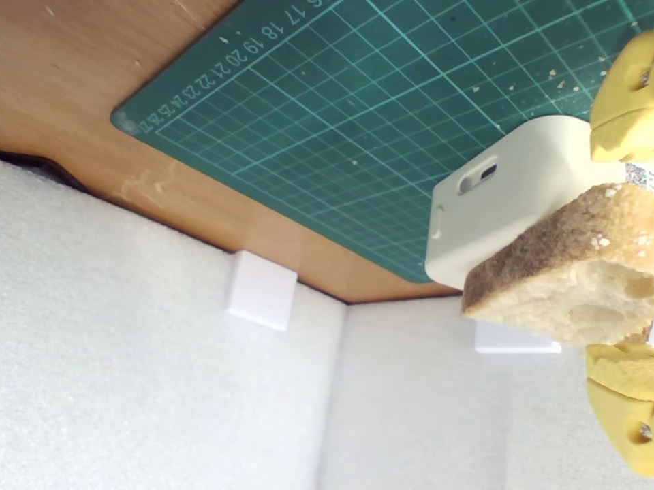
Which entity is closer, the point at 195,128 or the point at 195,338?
the point at 195,128

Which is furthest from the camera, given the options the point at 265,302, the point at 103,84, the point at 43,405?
the point at 265,302

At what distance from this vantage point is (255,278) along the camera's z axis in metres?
0.50

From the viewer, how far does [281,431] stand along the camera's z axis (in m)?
0.50

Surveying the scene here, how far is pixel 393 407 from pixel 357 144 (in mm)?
297

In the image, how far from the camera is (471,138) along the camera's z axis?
0.885 feet

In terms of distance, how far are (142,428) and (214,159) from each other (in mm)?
237

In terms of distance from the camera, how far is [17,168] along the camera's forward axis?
39.1 cm

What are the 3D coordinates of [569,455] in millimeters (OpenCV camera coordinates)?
(175, 153, 372)

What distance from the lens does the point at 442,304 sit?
0.50 metres

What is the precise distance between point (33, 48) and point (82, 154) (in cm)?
10.9

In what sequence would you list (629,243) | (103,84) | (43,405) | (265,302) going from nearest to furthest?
(629,243) < (103,84) < (43,405) < (265,302)

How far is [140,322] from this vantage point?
0.43 meters

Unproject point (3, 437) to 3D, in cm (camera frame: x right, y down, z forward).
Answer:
(-23.0, 13.7, 35.6)

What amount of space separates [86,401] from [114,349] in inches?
1.71

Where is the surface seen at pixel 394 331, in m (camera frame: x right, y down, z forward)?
(0.070, 0.089, 0.523)

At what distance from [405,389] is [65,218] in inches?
13.24

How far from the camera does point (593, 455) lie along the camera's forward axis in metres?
0.36

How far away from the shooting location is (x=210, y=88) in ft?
0.88

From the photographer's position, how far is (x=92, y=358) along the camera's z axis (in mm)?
403

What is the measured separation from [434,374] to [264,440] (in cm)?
17.5

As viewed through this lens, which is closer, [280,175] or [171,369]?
[280,175]

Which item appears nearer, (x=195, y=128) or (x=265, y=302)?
(x=195, y=128)
